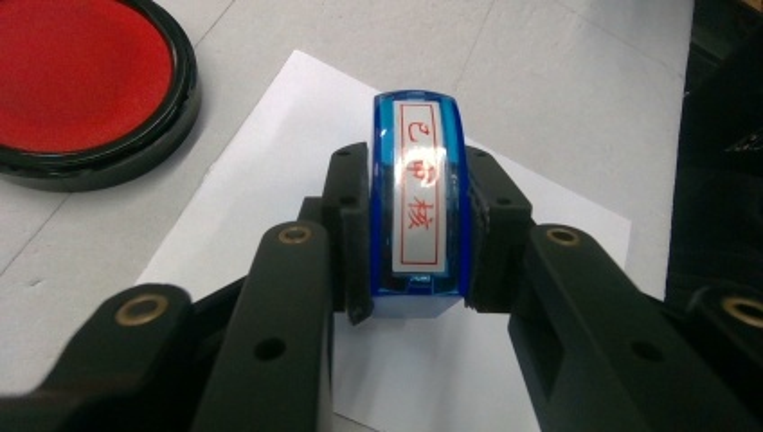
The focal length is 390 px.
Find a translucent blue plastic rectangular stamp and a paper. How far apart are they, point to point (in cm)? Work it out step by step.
Translucent blue plastic rectangular stamp: at (420, 188), depth ≈ 9.1 cm
Paper: at (427, 375), depth ≈ 12.0 cm
Gap across the image ≈ 5.6 cm
Depth gap = 12.0 − 9.1 = 2.9 cm
Distance = √(gap across the image² + depth gap²) = √(5.6² + 2.9²) = 6.3 cm
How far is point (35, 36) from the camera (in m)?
0.113
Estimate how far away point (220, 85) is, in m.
0.135
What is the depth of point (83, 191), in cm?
11.3
